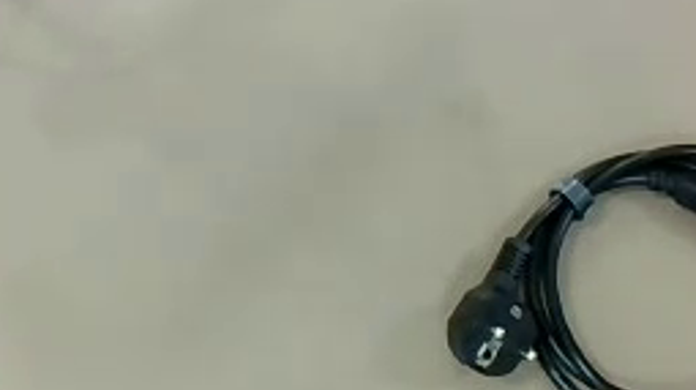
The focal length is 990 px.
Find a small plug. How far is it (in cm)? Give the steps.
Position in the image: (492, 328)
Edge pixels: (492, 268), (492, 375)
Apparent size = 375 - 268 = 107 px
Physical size ≈ 5.0 cm
Distance from the camera = focal length × physical size / apparent size = 990 × 5.0 / 107 = 46.3 cm
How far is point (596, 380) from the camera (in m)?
0.446
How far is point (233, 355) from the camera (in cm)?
47.1
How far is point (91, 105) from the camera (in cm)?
50.8
